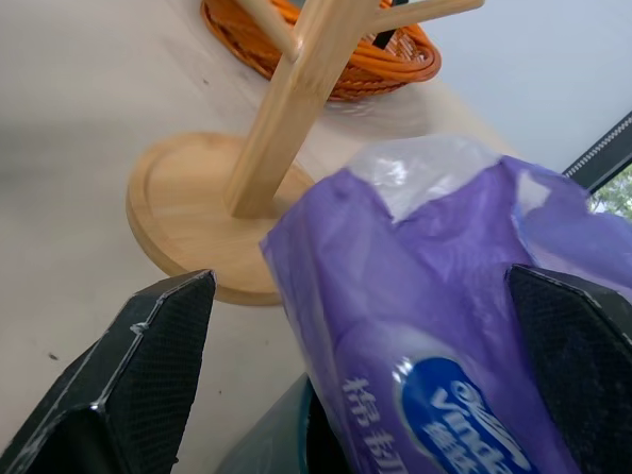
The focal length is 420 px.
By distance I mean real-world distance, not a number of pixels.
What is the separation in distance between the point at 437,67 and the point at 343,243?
34.4 cm

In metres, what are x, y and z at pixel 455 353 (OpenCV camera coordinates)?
(0.027, 0.023, 0.082)

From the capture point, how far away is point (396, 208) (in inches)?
4.39

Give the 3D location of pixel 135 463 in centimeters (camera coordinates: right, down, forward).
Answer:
(-2.7, 3.4, 6.2)

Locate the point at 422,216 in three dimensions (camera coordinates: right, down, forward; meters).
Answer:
(0.030, -0.006, 0.117)

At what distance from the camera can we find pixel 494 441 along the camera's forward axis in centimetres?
7.0

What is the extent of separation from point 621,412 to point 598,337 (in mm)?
12

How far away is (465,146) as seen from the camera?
12.1 centimetres

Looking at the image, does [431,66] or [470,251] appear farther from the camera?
[431,66]

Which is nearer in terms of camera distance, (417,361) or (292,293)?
(417,361)

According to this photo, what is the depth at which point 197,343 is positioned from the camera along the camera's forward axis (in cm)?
9.1

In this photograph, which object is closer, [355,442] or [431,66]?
[355,442]

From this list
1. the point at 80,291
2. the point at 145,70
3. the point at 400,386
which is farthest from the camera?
the point at 145,70

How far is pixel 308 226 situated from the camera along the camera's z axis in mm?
102

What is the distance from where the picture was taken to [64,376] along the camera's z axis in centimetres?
6.0

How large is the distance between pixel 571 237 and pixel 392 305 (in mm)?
77

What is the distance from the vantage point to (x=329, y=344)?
0.085 m

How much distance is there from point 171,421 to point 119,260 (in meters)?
0.134

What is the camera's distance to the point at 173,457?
0.245ft

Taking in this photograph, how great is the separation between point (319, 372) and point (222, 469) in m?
0.087

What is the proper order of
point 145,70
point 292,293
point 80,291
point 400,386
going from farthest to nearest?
point 145,70 > point 80,291 > point 292,293 > point 400,386

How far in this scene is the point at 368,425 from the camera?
0.239 ft
